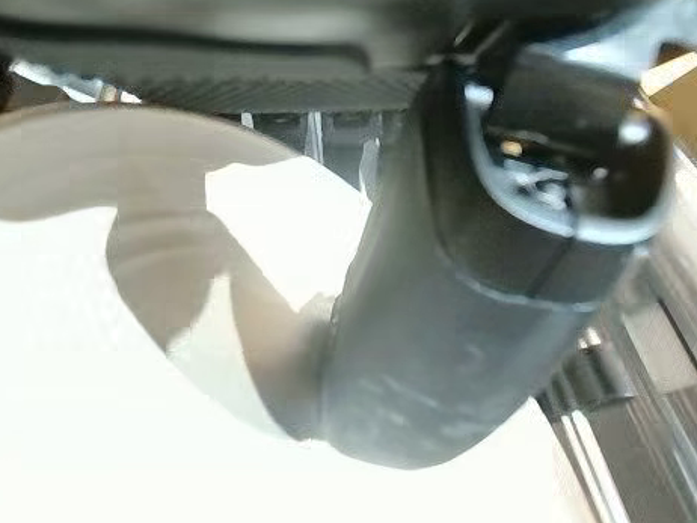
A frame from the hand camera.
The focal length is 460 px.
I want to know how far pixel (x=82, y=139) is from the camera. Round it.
around 10 cm
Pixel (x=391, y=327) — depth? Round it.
around 7 cm
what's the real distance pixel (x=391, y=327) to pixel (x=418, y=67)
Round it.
around 4 cm
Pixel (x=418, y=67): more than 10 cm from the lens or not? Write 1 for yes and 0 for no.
0
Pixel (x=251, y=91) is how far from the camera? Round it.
around 7 cm
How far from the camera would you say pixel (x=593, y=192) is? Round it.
around 6 cm
